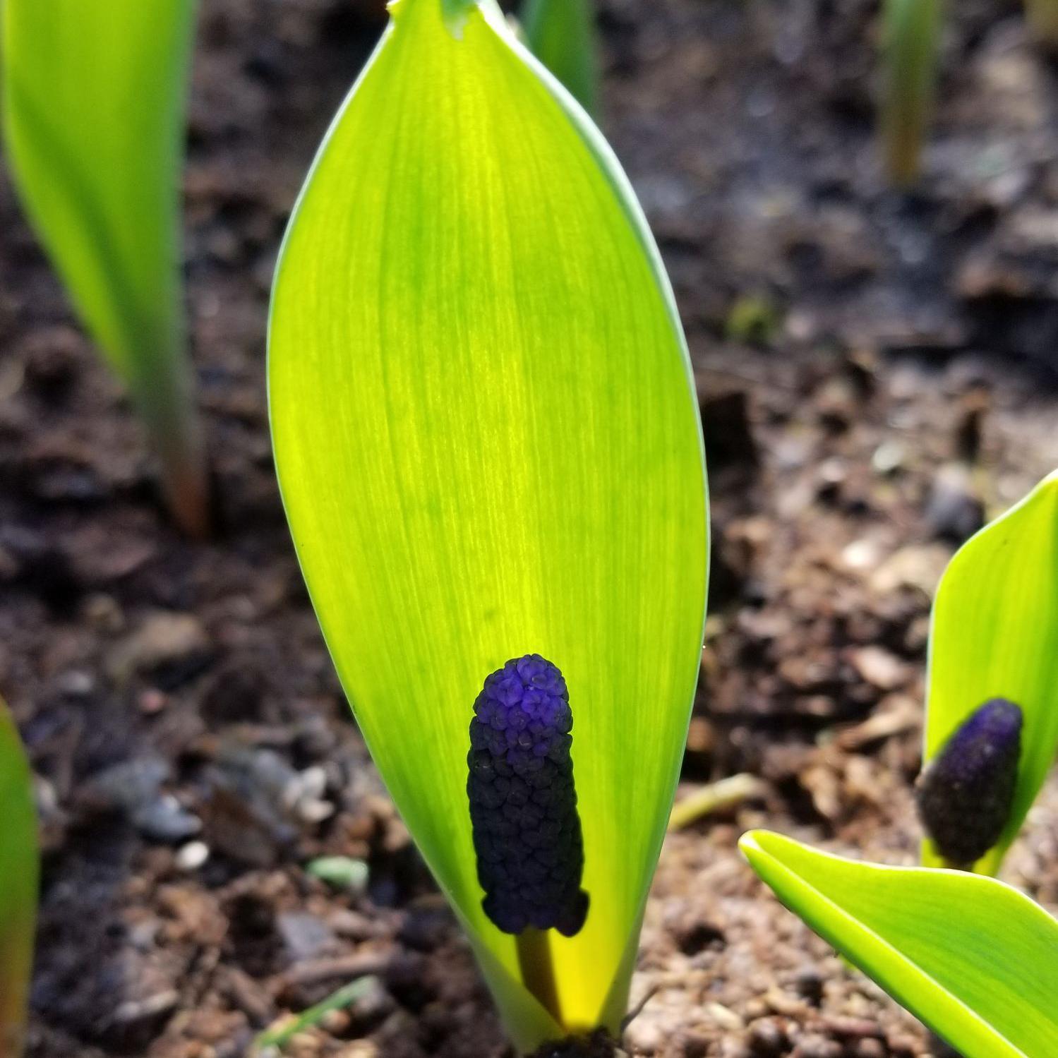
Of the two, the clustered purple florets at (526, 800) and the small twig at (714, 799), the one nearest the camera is the clustered purple florets.
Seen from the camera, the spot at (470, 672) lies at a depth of 17 cm.
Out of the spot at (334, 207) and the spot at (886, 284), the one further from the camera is the spot at (886, 284).
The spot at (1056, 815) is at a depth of 23 cm.
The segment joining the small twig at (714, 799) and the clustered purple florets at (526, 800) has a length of 8 cm.
